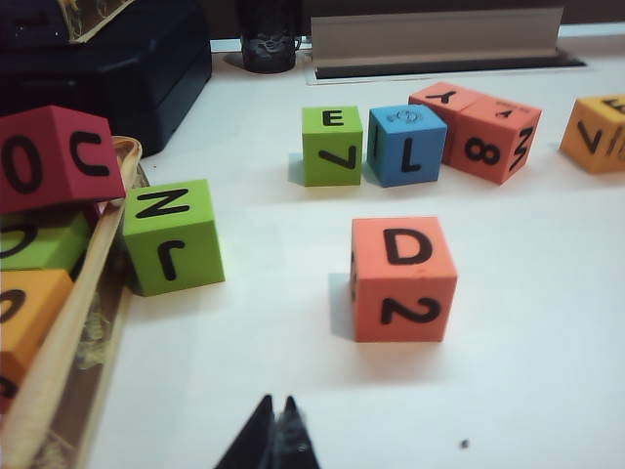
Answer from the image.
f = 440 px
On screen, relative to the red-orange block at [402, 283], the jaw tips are lower.
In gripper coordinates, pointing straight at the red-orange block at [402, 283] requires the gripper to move down.
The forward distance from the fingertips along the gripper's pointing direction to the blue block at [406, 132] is 28.3 centimeters.
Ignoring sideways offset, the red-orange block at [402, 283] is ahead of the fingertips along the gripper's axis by 11.9 centimeters.
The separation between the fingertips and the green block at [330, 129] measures 28.9 centimeters.
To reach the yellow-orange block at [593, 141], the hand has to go right.
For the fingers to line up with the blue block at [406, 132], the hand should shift 7.4 centimeters to the right.
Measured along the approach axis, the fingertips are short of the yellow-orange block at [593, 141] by 31.2 centimeters.
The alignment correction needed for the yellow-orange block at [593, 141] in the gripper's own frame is 24.0 centimeters to the right and 3.5 centimeters down.
